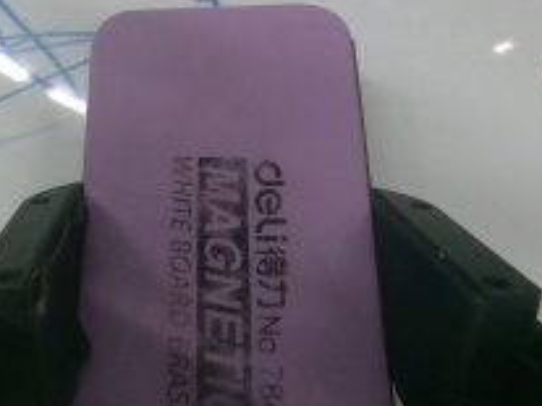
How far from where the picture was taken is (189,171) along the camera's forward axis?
0.289 feet

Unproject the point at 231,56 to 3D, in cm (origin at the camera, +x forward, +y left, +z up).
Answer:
(9.3, 0.7, 2.4)

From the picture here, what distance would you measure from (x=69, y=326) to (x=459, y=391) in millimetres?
51

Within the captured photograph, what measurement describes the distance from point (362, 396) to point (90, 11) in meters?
0.112

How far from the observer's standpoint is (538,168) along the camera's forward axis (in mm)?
146

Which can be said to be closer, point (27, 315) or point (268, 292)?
point (27, 315)

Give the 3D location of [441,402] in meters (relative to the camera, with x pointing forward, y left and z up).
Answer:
(0.078, -0.021, -0.026)

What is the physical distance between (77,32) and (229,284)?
0.088m

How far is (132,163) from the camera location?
87 millimetres

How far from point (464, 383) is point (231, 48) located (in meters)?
0.059

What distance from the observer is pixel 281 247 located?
0.285 ft

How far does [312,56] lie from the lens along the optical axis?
0.312 feet

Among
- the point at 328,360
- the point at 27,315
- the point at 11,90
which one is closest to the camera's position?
the point at 27,315

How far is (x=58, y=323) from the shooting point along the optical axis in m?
0.072

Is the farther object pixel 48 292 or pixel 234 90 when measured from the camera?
pixel 234 90

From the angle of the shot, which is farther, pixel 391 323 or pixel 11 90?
pixel 11 90

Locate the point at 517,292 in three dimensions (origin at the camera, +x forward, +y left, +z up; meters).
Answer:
(0.071, -0.028, -0.010)

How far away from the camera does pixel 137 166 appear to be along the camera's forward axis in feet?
0.287

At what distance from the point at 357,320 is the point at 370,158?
0.062 m

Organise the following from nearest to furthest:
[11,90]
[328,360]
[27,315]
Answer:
[27,315]
[328,360]
[11,90]

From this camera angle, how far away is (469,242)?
0.082m

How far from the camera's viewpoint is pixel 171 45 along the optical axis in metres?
0.093
